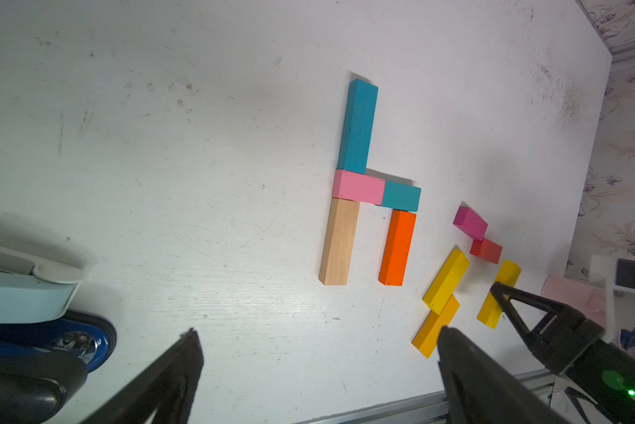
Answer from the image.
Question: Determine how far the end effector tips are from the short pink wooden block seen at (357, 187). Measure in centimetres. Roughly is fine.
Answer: Close to 19 cm.

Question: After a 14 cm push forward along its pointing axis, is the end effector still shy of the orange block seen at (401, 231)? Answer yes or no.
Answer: yes

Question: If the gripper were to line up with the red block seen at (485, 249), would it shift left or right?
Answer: Hmm, right.

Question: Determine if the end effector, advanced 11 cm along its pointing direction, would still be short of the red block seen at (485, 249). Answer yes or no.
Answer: yes

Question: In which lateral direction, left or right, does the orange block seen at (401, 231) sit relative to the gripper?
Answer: I'm going with right.

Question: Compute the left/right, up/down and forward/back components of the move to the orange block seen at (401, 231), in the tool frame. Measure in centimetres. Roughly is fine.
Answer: Move 10 cm to the right, 8 cm down and 20 cm forward.

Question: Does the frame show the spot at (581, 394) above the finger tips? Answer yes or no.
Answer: No.

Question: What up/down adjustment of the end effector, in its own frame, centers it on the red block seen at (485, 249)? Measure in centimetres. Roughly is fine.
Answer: In the gripper's own frame, the vertical correction needed to align with the red block seen at (485, 249) is 15 cm down.

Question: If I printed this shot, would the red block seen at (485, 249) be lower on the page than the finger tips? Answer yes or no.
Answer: No.

